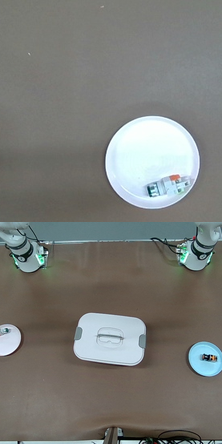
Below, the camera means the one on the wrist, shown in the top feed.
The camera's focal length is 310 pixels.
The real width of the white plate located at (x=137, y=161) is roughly 18.5 cm.
